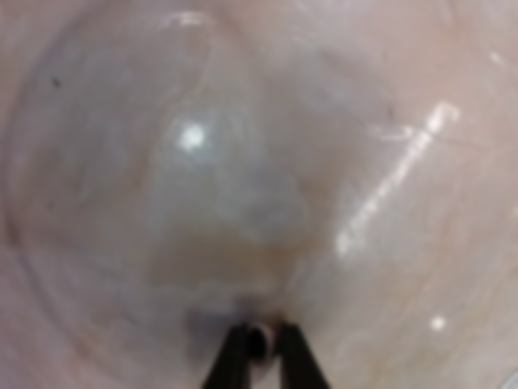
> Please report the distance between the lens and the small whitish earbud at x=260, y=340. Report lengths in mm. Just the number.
94
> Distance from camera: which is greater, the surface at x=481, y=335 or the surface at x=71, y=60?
surface at x=481, y=335
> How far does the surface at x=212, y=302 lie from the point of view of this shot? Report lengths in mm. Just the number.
95
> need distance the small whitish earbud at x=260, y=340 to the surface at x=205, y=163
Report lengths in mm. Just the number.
65
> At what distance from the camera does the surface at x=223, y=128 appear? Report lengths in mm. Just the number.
83
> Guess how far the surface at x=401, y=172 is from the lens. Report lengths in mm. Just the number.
85
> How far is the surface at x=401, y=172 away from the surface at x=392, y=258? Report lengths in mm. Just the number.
30
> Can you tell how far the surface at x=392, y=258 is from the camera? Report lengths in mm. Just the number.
92
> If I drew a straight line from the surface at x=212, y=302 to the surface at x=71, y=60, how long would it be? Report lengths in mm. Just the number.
99
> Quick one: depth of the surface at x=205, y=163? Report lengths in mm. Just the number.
85
